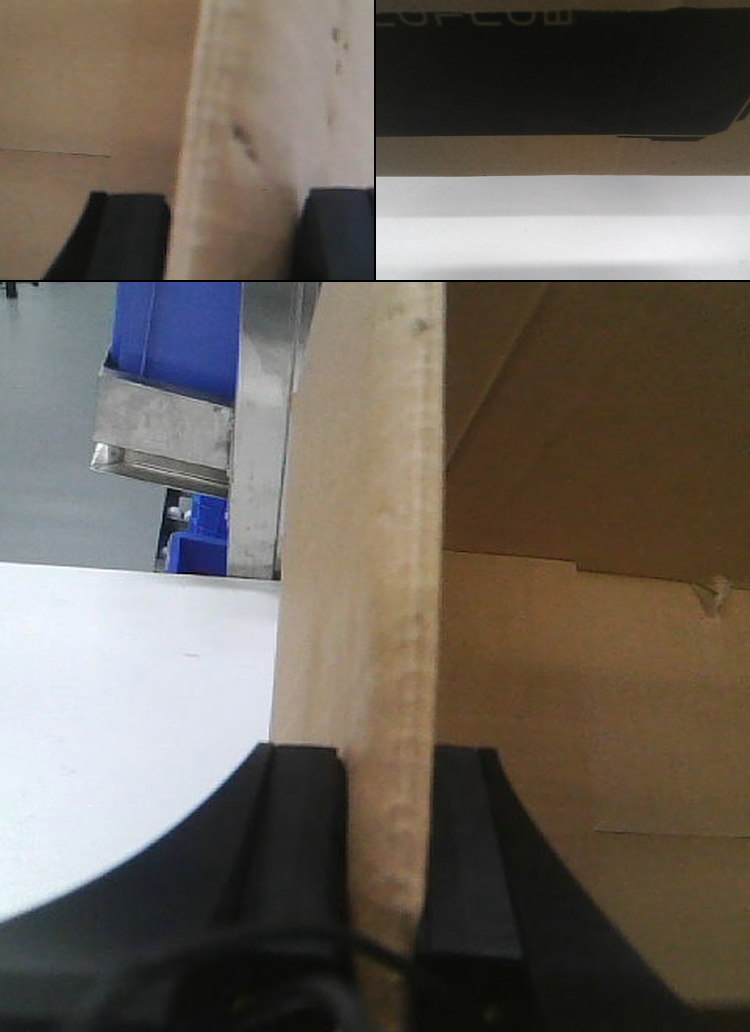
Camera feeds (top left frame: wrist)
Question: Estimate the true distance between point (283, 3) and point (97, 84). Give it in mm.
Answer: Approximately 277 mm.

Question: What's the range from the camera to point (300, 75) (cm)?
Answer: Approximately 11.2 cm.

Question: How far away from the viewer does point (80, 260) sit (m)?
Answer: Approximately 0.093 m.

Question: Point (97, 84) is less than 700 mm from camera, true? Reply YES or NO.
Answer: YES.

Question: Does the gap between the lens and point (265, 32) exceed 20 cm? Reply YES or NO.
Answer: NO.

